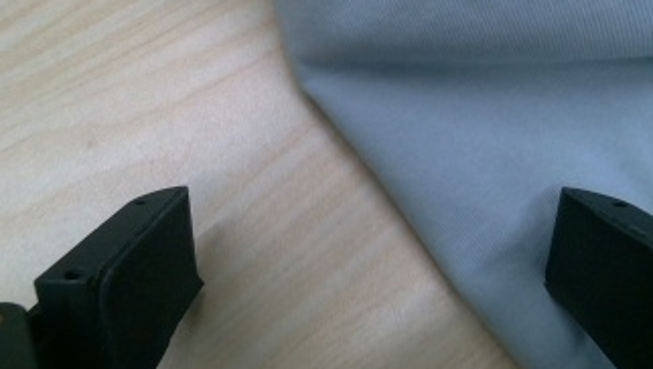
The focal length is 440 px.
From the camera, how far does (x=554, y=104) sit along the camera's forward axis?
0.320 feet

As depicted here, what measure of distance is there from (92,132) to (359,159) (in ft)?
0.22

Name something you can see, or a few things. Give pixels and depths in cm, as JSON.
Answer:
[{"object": "cloth", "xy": [532, 98], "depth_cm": 9.8}]

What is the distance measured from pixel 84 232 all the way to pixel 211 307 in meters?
0.04

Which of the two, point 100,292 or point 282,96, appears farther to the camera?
point 282,96

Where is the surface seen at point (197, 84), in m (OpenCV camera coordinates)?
(-0.034, -0.026, 0.116)

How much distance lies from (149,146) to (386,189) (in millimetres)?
60

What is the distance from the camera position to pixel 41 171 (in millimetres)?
109

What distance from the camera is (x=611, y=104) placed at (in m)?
0.10

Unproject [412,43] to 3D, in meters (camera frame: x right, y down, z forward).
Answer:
(0.017, -0.028, 0.088)

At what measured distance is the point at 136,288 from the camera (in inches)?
2.74

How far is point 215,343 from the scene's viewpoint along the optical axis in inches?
3.85

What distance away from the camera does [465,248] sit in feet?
0.29

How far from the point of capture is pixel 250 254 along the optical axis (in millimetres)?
102

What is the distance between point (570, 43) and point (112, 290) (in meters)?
0.09

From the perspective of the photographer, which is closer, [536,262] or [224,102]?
[536,262]

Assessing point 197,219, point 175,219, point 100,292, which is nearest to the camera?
point 100,292

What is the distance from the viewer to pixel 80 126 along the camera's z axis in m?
0.11
